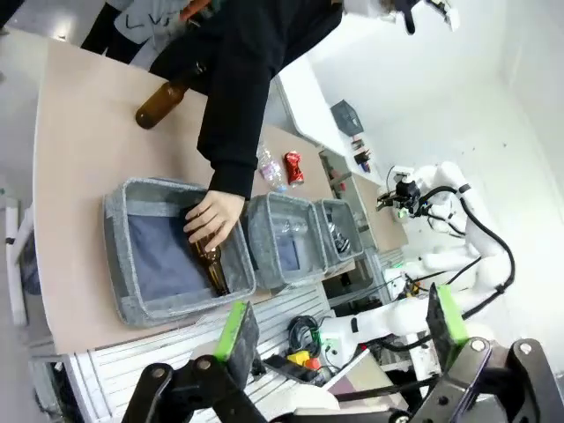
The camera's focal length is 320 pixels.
Q1. Does the spot at <202, 152> lie beyond 80 cm of the camera?
A1. no

Q2. Depth to the spot at <188, 158>, please.
A2. It's 72.4 cm away.

Q3. hey which is further back, the spot at <489, 126> or the spot at <463, 25>
A3. The more distant is the spot at <489, 126>.

Q4. Say how far the spot at <202, 152> is from the spot at <450, 83>.
A4. It's about 343.2 cm.

